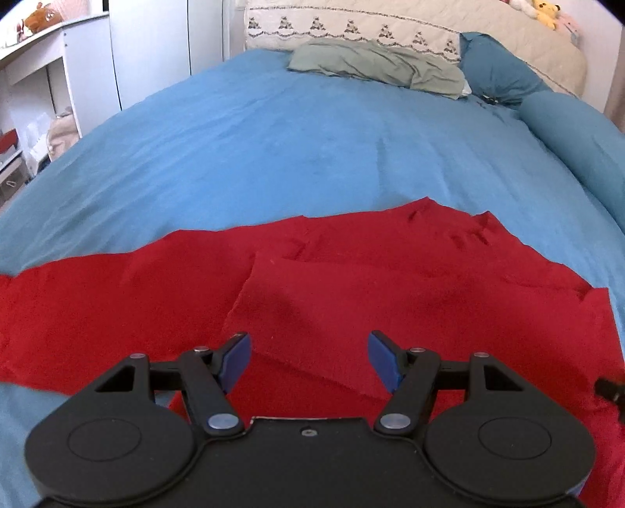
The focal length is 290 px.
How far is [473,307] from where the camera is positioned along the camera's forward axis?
214 mm

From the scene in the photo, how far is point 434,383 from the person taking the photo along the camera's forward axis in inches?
3.12

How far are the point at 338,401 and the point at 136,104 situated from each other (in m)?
0.69

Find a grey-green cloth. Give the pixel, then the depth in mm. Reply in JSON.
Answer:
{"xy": [374, 66], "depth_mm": 727}

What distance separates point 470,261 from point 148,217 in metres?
0.33

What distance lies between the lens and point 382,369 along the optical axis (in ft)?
0.37

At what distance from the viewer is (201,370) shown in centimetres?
8.6

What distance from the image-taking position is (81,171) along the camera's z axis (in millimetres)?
310

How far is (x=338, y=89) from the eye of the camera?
0.61m

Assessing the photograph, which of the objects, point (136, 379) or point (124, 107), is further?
point (124, 107)

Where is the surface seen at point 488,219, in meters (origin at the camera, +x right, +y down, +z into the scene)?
(0.209, -0.065, 0.293)

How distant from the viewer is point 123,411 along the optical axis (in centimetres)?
5.6

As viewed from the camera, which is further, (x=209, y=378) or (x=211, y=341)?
(x=211, y=341)

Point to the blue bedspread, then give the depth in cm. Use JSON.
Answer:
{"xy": [273, 136], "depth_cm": 39.0}

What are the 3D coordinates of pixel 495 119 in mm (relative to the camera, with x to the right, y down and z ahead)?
(550, -465, 650)

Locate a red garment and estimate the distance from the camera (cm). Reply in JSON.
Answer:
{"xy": [351, 281], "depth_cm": 22.3}

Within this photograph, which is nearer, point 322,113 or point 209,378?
point 209,378

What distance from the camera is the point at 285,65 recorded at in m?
0.79

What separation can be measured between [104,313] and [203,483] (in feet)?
0.67

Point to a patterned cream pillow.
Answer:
(351,25)

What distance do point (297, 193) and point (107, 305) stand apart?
8.51 inches
